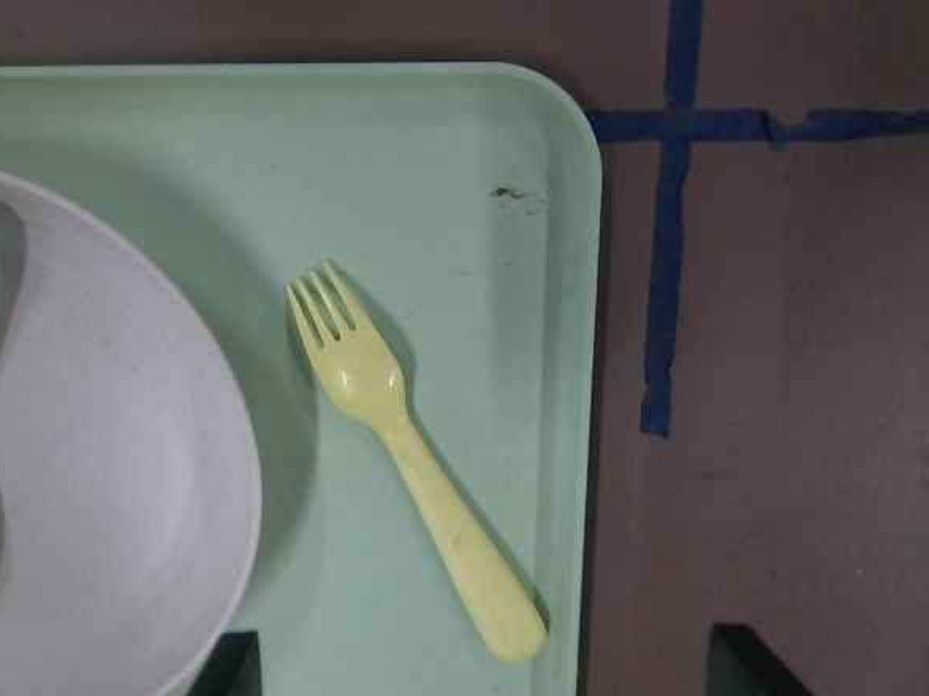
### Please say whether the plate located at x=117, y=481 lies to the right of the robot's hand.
no

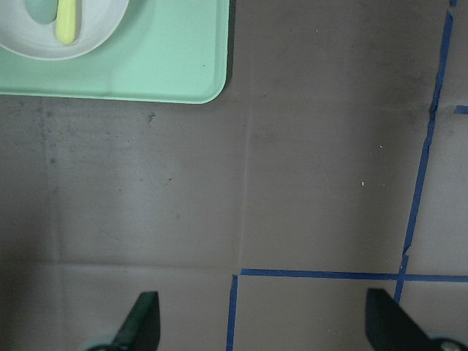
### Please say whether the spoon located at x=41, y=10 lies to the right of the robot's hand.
no

